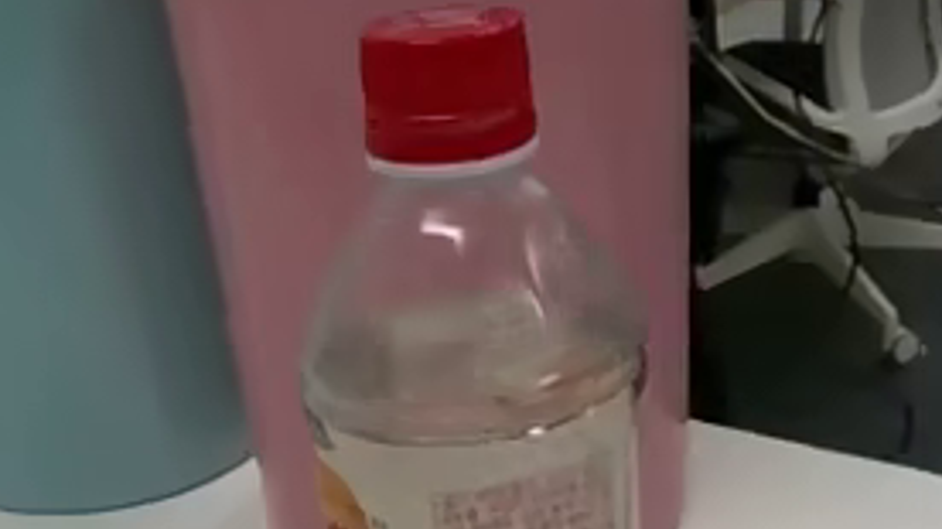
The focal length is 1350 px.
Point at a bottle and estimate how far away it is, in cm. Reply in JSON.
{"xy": [472, 394], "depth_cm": 23.8}
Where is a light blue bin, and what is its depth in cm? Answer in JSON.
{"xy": [5, 97], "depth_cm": 43.0}
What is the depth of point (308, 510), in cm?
42.2
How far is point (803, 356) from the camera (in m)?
2.323
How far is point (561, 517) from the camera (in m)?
0.251
